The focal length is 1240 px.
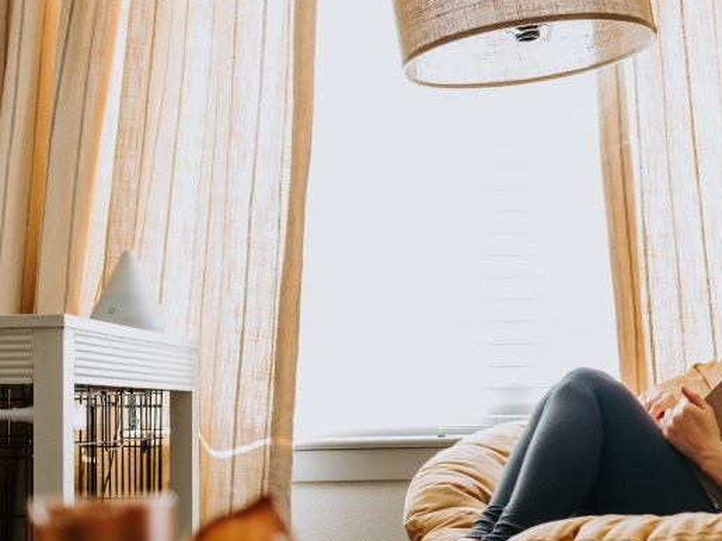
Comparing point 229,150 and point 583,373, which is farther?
point 229,150

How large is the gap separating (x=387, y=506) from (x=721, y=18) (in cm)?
125

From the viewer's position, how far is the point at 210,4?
2.75 m

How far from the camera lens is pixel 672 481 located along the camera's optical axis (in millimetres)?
2030

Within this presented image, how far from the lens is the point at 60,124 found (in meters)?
2.71

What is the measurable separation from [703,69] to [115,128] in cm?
125

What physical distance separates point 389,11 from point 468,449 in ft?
3.67

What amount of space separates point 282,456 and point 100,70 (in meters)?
0.90

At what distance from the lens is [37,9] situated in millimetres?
2786

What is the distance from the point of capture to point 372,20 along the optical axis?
2.88 m

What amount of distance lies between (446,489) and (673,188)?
0.84 metres

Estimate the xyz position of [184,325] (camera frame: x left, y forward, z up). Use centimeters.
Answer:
(36, 266, -12)

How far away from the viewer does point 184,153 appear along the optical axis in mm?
2720

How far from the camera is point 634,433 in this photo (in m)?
2.06

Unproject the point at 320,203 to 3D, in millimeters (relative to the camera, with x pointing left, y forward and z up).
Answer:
(88, 2840, 149)

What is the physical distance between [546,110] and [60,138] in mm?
1039

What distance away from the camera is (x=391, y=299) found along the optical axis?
2.79m

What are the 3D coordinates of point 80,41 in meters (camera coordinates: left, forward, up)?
(0.58, 2.74, 0.48)

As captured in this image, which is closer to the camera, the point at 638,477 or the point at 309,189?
the point at 638,477

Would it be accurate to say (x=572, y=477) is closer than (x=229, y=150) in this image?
Yes

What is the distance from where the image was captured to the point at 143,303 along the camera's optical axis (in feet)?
7.82
